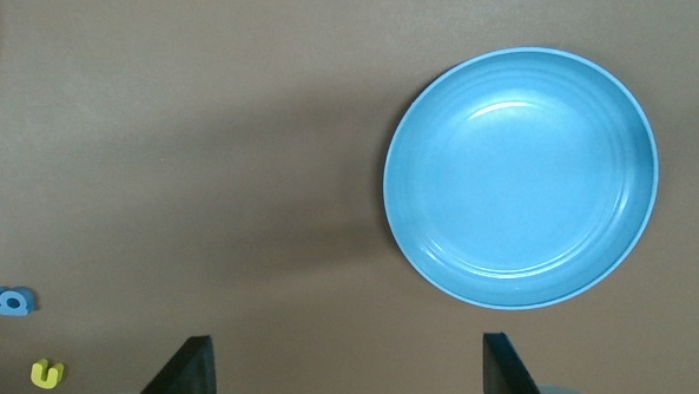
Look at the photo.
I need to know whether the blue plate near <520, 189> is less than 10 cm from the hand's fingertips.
no
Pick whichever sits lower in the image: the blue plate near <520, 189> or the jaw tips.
the jaw tips
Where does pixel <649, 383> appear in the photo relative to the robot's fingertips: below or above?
below
